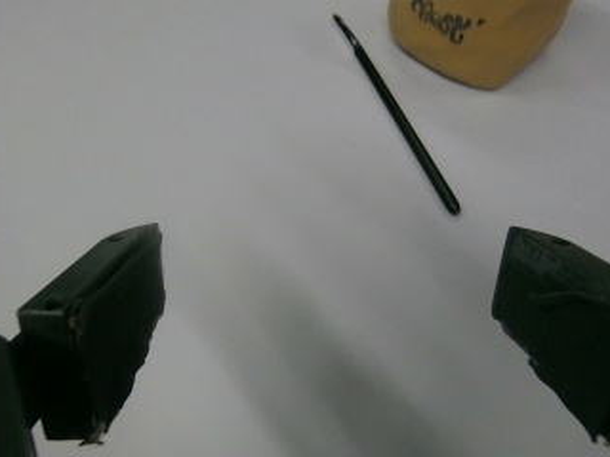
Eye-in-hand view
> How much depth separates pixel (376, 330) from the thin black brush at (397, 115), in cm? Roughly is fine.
5
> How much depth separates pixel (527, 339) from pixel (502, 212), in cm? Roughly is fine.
10
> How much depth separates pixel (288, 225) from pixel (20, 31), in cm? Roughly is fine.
9
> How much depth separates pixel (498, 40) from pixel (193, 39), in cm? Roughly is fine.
7
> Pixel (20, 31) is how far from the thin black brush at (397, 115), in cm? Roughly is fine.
27
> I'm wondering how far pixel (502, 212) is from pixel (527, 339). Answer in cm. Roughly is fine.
11
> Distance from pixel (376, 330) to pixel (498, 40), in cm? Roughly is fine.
14
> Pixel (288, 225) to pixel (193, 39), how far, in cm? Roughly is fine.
15
